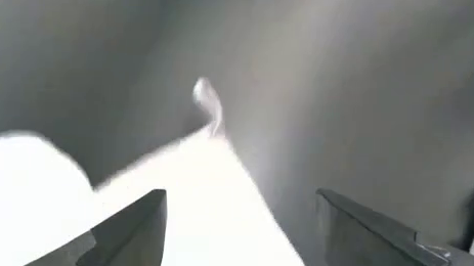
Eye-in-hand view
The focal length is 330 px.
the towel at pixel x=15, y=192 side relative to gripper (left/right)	left
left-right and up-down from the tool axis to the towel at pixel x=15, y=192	left 127 millimeters, then down 37 millimeters
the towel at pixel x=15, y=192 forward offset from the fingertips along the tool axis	78 millimeters
